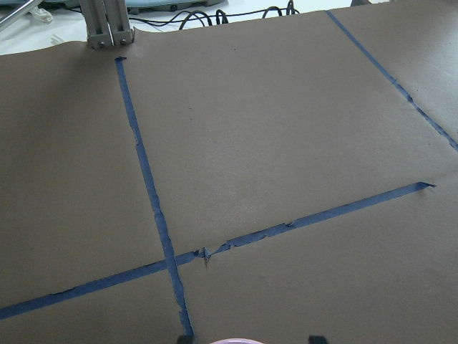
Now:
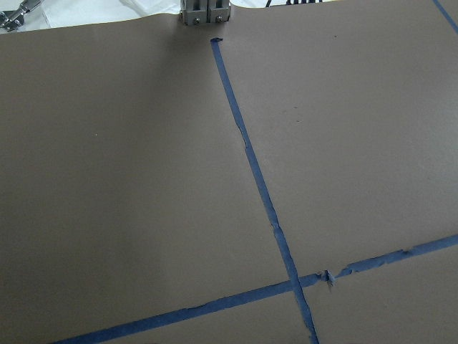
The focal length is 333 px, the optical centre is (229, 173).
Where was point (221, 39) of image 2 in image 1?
[125, 58]
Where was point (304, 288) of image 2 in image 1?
[179, 266]
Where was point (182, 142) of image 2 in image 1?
[74, 144]
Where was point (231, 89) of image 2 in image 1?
[129, 97]
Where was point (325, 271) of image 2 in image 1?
[203, 248]
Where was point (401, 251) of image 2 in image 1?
[283, 224]
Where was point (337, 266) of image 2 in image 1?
[216, 243]
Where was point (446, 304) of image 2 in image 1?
[328, 271]
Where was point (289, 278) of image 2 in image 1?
[165, 257]
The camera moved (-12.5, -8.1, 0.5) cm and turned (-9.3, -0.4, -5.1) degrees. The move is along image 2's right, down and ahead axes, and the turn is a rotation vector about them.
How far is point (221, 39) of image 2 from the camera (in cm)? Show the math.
In image 1: (125, 58)
Lens distortion: small
Corrected for the turn = (125, 58) rotated by (9.3, 0.4, 5.1) degrees = (134, -16)
Disparity in x = 134 - 221 = -87 px
Pixels from centre = 134 - 229 = -95 px
Depth = (focal length * move right - pixels from centre * move ahead) / disparity = (333 * (-12.5) - (-95) * 0.5) / (-87) = (-4162.5 - (-47.5)) / (-87) = -4115 / (-87) = 47.3 cm
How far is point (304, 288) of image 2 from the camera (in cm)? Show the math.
In image 1: (179, 266)
Lens distortion: small
Corrected for the turn = (179, 266) rotated by (9.3, 0.4, 5.1) degrees = (177, 205)
Disparity in x = 177 - 304 = -127 px
Pixels from centre = 177 - 229 = -52 px
Depth = (focal length * move right - pixels from centre * move ahead) / disparity = (333 * (-12.5) - (-52) * 0.5) / (-127) = (-4162.5 - (-26)) / (-127) = -4136.5 / (-127) = 32.6 cm
